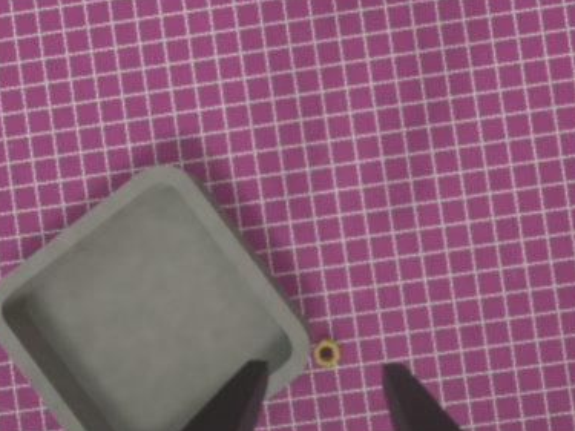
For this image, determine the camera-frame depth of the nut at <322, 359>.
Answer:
around 17.5 centimetres
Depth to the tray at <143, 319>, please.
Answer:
around 18.5 centimetres
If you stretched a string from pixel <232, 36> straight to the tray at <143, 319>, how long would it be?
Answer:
around 12.8 centimetres
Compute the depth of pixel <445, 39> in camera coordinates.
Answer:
around 17.8 centimetres
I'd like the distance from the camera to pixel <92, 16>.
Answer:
around 19.6 centimetres
